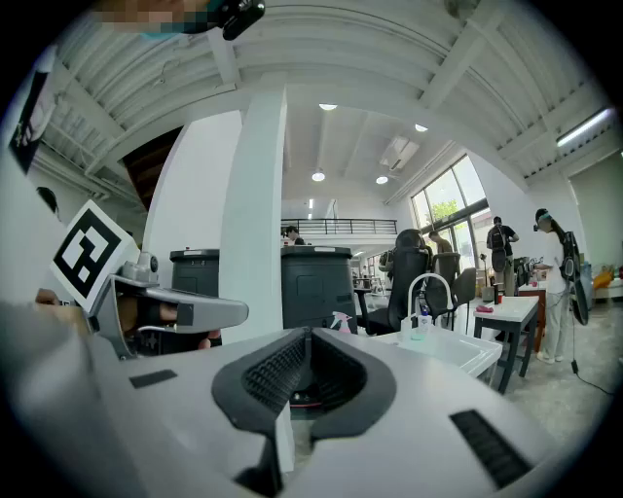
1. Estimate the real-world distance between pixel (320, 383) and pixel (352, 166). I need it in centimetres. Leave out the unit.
624
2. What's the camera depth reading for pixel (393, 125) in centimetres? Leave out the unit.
321
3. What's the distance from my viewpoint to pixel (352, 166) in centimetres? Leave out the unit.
507
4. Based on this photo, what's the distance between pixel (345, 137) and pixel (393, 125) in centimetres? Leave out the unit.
154
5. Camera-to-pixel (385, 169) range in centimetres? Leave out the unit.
506
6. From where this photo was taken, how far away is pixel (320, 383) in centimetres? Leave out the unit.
9
